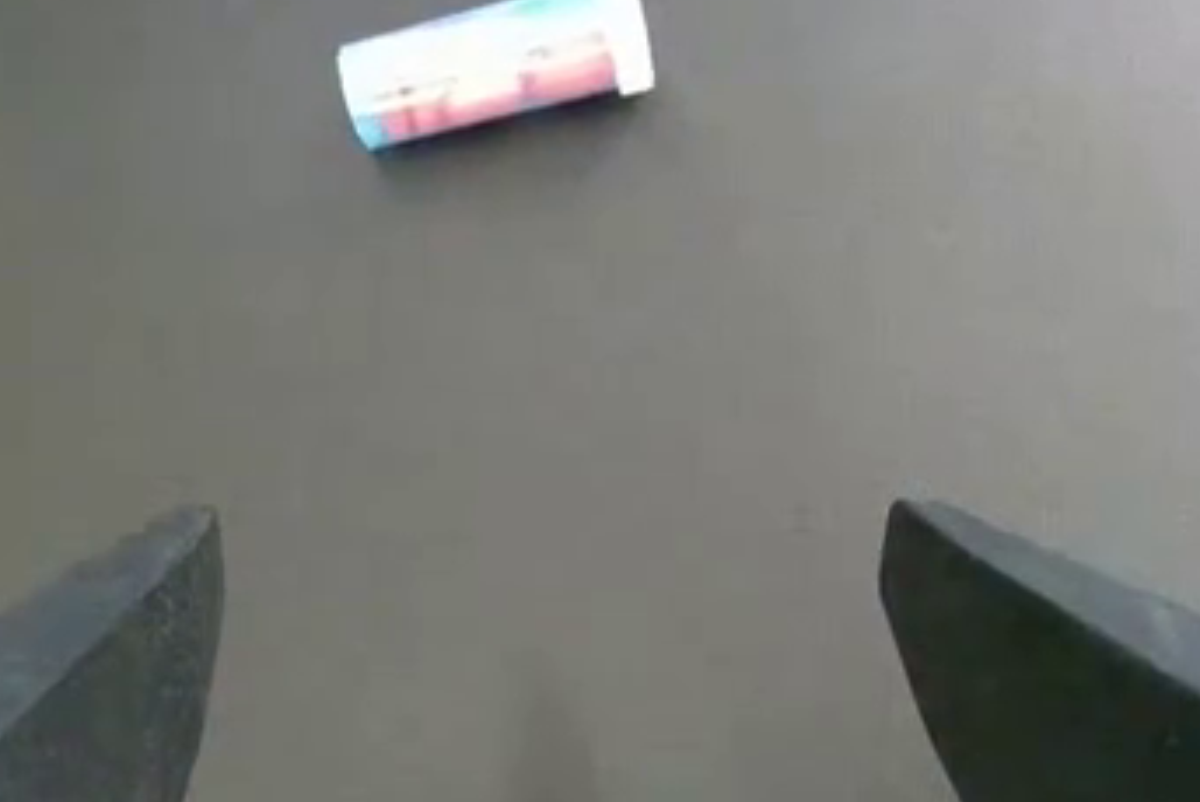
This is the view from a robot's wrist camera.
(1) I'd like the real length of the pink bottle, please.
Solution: 0.063m.
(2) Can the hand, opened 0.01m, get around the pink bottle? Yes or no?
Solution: No.
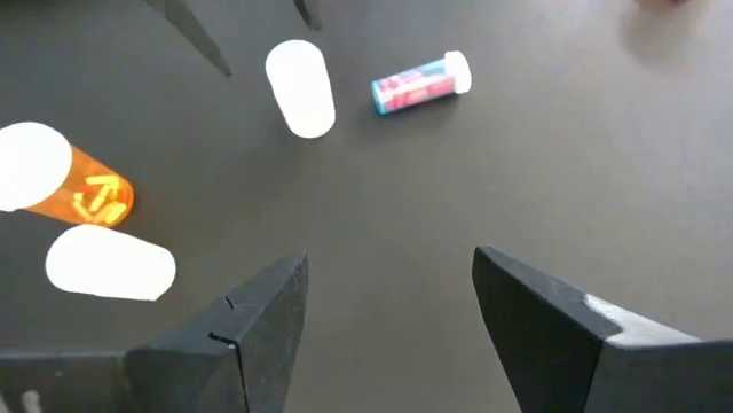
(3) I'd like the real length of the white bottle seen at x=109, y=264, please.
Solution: 0.067m.
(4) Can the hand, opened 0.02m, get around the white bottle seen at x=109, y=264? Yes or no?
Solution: No.
